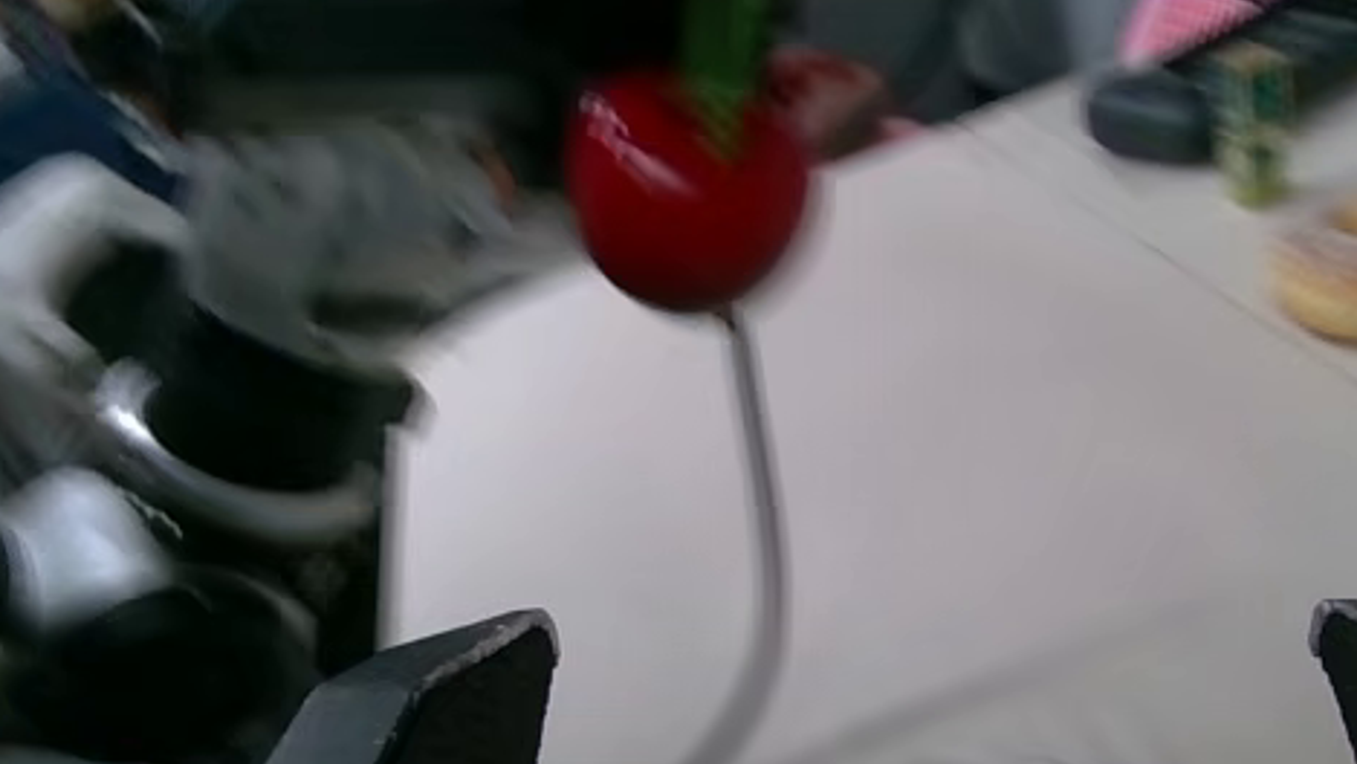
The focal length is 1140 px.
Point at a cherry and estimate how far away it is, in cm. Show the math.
Position in the image: (692, 218)
Edges: (569, 162), (796, 231)
Apparent span = √((796 - 569)² + (231 - 162)²) = 237 px
Real span ≈ 2.9 cm
Distance from the camera = focal length · real span / apparent span = 1140 · 2.9 / 237 = 13.9 cm
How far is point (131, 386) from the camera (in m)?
0.291
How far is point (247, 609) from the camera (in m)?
0.293
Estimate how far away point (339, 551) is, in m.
0.317
